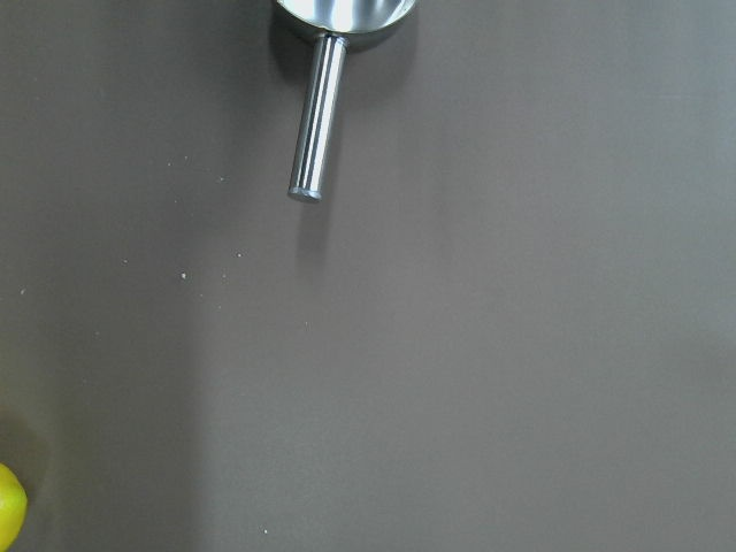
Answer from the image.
### Is the spot at (353, 326) in excess of 90 cm from the lens?
1: Yes
2: No
2

### The spot at (464, 346) is less than 20 cm from camera, true?
1: Yes
2: No
2

### I'd like to know the distance between the spot at (559, 533) and the spot at (68, 229).
1: 25.1 cm
2: 38.4 cm
2

